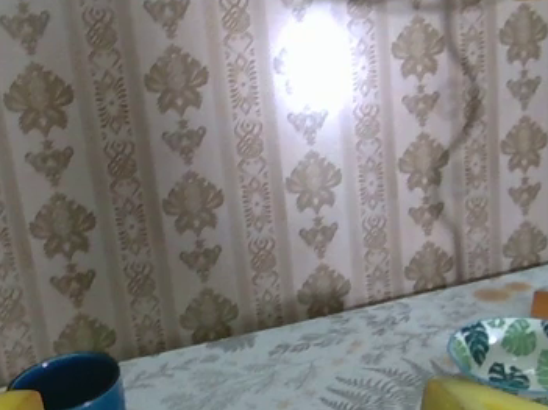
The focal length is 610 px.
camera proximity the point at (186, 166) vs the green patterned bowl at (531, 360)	green patterned bowl at (531, 360)
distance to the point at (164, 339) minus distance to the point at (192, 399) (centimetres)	11
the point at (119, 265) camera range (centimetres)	65
